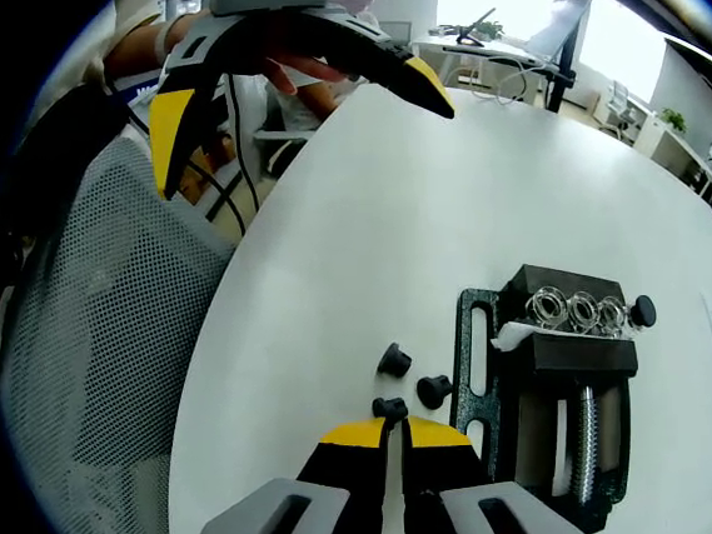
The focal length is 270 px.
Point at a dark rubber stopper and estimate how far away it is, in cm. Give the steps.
Position in the image: (432, 388)
Opposite edges: (419, 398), (451, 382)
Size in pixels = √((451 - 419)² + (398 - 382)²) = 36 px
Real size ≈ 1.9 cm
Depth = focal length · real size / size in pixels = 270 · 1.9 / 36 = 14.2 cm
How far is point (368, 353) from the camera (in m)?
0.15
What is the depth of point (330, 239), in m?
0.20
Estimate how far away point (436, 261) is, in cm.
18.5
